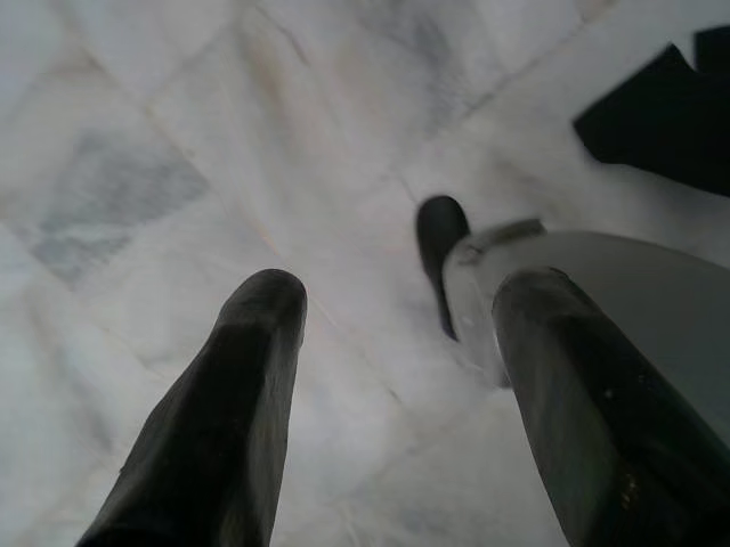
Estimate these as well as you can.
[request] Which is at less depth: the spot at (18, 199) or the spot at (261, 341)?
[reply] spot at (261, 341)
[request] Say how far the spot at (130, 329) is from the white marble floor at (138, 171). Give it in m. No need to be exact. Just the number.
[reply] 0.21
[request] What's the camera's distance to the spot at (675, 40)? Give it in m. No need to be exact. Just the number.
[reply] 0.56
